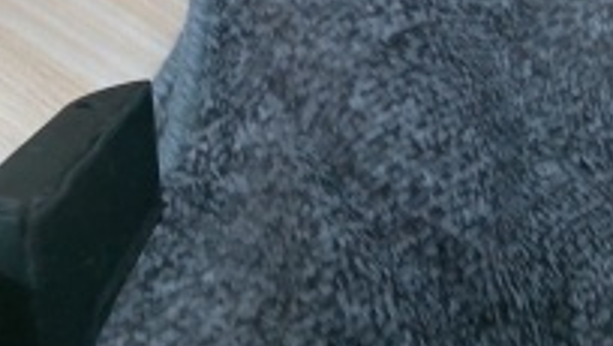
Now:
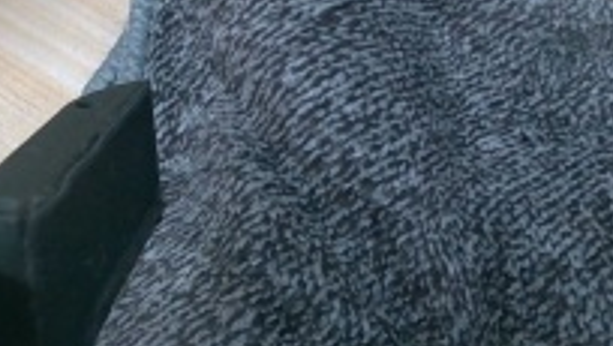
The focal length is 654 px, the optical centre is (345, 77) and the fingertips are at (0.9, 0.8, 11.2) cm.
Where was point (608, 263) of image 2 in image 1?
out of view
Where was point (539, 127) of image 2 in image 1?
[599, 155]
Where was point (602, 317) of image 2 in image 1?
out of view
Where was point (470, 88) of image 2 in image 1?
[529, 113]
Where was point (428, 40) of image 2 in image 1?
[491, 64]
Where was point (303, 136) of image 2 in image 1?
[370, 161]
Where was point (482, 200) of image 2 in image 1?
[544, 229]
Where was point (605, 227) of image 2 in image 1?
out of view
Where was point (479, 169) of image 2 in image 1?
[539, 197]
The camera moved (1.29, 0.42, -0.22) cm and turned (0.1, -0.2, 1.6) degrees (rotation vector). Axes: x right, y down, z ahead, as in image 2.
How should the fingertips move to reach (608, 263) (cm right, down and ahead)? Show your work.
Match in image 1: out of view, so can't triangulate
Depth: about 11.0 cm
Right of the camera = (x - centre x) * depth / focal length = (608 - 345) * 11.0 / 654 = 4.4 cm
Down from the camera = (y - centre y) * depth / focal length = (263 - 77) * 11.0 / 654 = 3.1 cm
From the fingertips = (right, down, depth) - fingertips = (4.4, 3.1, 11.0) - (0.9, 0.8, 11.2) = (3.5, 2.3, -0.2) cm
If I closed now, would that point be between the fingertips? no
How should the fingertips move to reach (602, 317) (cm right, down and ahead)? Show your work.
Match in image 1: out of view, so can't triangulate
Depth: about 11.7 cm
Right of the camera = (x - centre x) * depth / focal length = (602 - 345) * 11.7 / 654 = 4.6 cm
Down from the camera = (y - centre y) * depth / focal length = (317 - 77) * 11.7 / 654 = 4.3 cm
From the fingertips = (right, down, depth) - fingertips = (4.6, 4.3, 11.7) - (0.9, 0.8, 11.2) = (3.7, 3.5, 0.5) cm
If I closed now, would that point be between the fingertips? no
